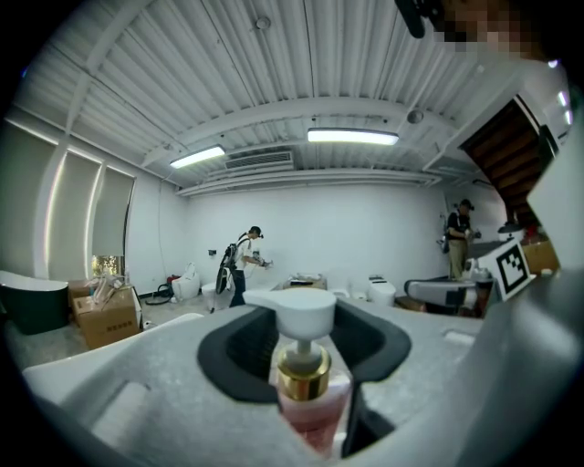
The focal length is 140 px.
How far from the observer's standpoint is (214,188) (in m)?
2.772

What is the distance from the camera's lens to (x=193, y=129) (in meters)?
1.439

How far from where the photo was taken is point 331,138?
1.507m

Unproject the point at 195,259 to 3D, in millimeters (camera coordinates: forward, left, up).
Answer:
(2943, 2588, -768)

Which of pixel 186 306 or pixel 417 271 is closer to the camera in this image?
pixel 186 306

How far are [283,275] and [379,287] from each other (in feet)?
5.864

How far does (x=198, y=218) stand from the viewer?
3.071 m

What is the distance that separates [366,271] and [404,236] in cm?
111.8

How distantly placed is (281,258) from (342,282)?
49.25 inches

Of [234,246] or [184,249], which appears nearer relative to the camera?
[234,246]

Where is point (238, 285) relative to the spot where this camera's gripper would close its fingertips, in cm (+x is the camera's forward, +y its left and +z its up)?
(183.3, 94.4, -81.4)

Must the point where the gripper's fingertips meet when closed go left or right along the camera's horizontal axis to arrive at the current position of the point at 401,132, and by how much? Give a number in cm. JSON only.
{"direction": "right", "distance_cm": 153.0}

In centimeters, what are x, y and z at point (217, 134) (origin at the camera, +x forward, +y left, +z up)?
(169.4, 125.1, 144.6)

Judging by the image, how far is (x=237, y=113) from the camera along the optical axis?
134.2 centimetres

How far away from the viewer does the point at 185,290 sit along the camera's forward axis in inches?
87.66

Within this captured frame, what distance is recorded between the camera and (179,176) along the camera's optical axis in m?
2.588

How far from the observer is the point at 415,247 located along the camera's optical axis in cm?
244.6

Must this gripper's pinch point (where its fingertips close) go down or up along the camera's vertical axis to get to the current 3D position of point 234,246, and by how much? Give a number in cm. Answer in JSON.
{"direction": "down", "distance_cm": 22.1}

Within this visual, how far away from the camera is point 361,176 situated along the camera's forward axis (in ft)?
7.913

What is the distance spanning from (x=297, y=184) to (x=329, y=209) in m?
0.850

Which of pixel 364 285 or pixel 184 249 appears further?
pixel 184 249

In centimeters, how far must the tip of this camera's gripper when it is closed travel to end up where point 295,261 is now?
265.0

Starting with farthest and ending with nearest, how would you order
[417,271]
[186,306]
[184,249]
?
[184,249]
[417,271]
[186,306]

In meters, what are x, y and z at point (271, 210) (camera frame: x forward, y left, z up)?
(2.875, 0.591, 0.395)

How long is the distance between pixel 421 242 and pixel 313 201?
254.0cm

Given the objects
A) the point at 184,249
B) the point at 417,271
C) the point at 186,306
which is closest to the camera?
the point at 186,306

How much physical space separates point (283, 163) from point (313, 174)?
57.4 cm
